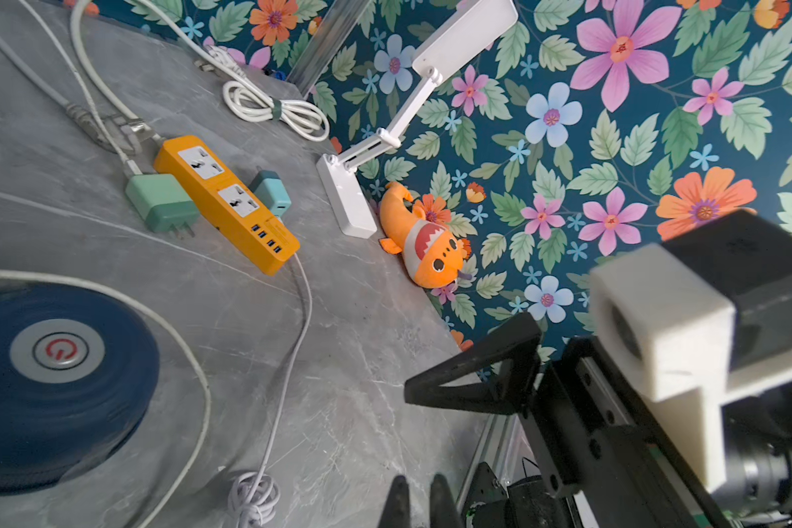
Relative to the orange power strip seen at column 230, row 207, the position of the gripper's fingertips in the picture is lower.
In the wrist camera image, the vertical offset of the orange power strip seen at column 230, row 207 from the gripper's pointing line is 9 mm up.
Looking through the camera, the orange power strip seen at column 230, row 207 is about 366 mm away.
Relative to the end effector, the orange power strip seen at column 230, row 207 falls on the left.
